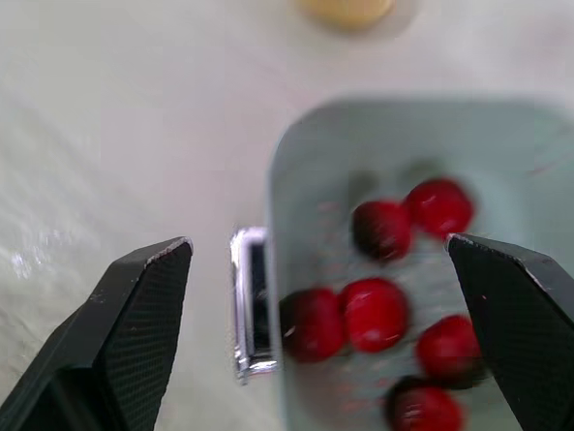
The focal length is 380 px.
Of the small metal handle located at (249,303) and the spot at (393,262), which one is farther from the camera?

Farther: the spot at (393,262)

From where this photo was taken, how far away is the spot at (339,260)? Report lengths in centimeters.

The camera is 18.7 cm from the spot at (339,260).

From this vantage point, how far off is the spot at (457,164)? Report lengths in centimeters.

It's about 21.1 cm away.

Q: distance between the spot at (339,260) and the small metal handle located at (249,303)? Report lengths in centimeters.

Around 7.1 cm, point to point.

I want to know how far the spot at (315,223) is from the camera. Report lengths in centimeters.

19.1 cm from the camera.

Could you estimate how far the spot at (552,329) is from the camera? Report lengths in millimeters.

Close to 64 mm.

